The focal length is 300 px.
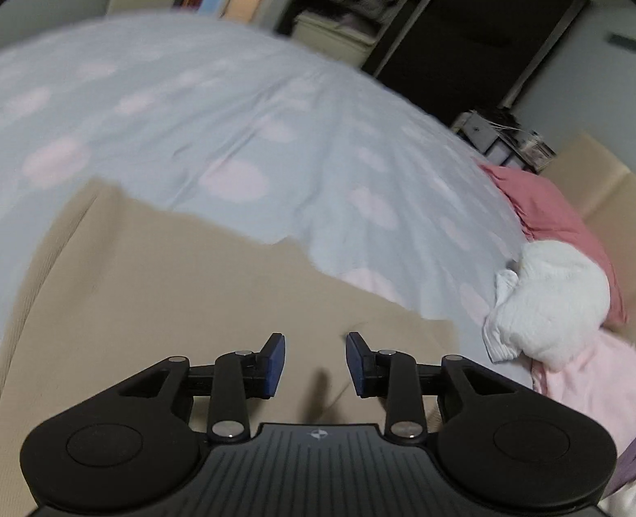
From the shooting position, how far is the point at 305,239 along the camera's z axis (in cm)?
24.1

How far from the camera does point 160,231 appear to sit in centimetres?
17.8

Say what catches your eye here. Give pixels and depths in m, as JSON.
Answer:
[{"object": "beige garment", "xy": [162, 281], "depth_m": 0.159}, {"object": "bed", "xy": [194, 106], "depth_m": 0.294}, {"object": "rose-pink pillow", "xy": [557, 216], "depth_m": 0.670}]

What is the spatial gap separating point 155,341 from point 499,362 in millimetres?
327

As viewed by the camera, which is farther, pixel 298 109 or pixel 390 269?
pixel 298 109

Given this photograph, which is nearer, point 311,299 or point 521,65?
point 311,299

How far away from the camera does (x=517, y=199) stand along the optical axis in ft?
2.614

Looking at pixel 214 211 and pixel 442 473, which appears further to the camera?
pixel 214 211

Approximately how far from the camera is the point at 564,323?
0.273 m

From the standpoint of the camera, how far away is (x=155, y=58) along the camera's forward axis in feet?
1.132

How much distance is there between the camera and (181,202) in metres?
0.202

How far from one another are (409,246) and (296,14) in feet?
6.981

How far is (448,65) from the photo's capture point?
5.120 feet

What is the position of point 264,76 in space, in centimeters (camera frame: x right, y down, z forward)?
(-9.4, -32.3, 45.6)

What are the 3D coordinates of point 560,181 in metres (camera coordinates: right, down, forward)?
(1.108, -0.360, 1.006)

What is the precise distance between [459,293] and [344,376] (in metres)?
0.198

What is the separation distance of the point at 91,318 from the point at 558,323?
0.441 metres

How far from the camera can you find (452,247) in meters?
0.370
